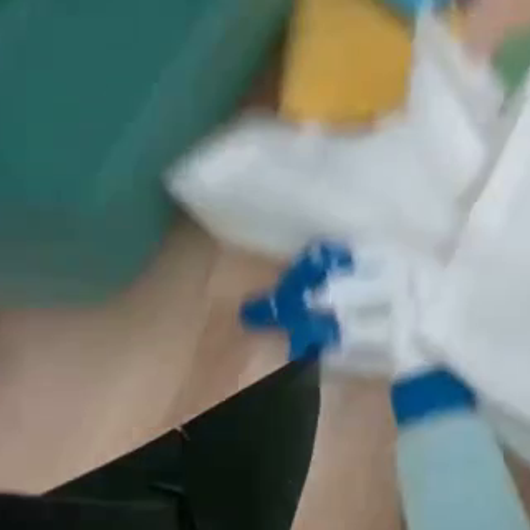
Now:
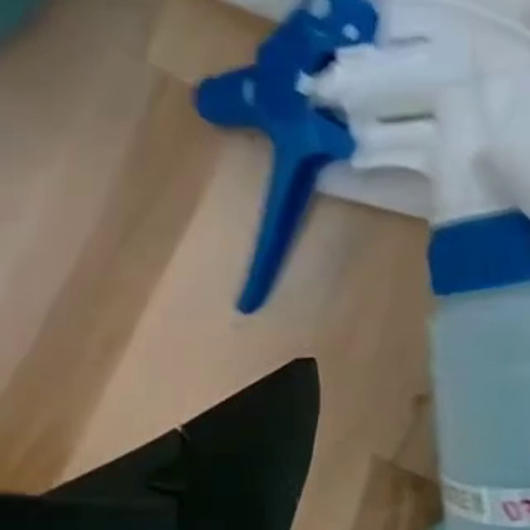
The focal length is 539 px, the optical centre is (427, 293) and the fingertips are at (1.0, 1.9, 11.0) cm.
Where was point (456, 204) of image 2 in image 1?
[405, 367]
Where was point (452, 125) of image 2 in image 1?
[401, 317]
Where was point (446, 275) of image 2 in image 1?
[402, 409]
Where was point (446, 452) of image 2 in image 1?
out of view
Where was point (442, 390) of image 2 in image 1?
[407, 494]
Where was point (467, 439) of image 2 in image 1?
[424, 521]
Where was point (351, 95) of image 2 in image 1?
[337, 303]
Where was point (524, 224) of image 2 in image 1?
[447, 378]
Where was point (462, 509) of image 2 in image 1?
out of view
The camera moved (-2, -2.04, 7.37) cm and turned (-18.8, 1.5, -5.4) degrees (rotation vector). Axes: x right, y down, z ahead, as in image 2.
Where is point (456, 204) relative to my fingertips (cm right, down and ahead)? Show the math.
Match in image 1: (405, 367)
Lens distortion: small
Corrected for the turn = (405, 367) rotated by (18.8, -1.5, 5.4) degrees = (392, 185)
Parallax in x = 392 − 456 = -64 px
Pixels from centre = 392 − 427 = -35 px
Depth = (focal length × move right − pixels from centre × move ahead) ÷ parallax = (539 × (-2) − (-35) × 7.37) ÷ (-64) = (-1078 − (-257.95)) ÷ (-64) = -820.05 ÷ (-64) = 12.8 cm
Right of the camera = (x − centre x) × depth ÷ focal length = (456 − 427) × 12.8 ÷ 539 = 0.7 cm
Down from the camera = (y − centre y) × depth ÷ focal length = (204 − 293) × 12.8 ÷ 539 = -2.1 cm
Offset = (right, down, depth) − fingertips = (0.7, -2.1, 12.8) − (1.0, 1.9, 11.0) = (-0.3, -4.0, 1.8) cm
Is that point where the fingertips would close? no
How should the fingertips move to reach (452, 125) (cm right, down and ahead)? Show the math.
Match in image 1: (401, 317)
Lens distortion: small
Corrected for the turn = (401, 317) rotated by (18.8, -1.5, 5.4) degrees = (392, 133)
Parallax in x = 392 − 452 = -60 px
Pixels from centre = 392 − 427 = -35 px
Depth = (focal length × move right − pixels from centre × move ahead) ÷ parallax = (539 × (-2) − (-35) × 7.37) ÷ (-60) = (-1078 − (-257.95)) ÷ (-60) = -820.05 ÷ (-60) = 13.7 cm
Right of the camera = (x − centre x) × depth ÷ focal length = (452 − 427) × 13.7 ÷ 539 = 0.6 cm
Down from the camera = (y − centre y) × depth ÷ focal length = (125 − 293) × 13.7 ÷ 539 = -4.3 cm
Offset = (right, down, depth) − fingertips = (0.6, -4.3, 13.7) − (1.0, 1.9, 11.0) = (-0.4, -6.2, 2.7) cm
Is that point where the fingertips would close? no
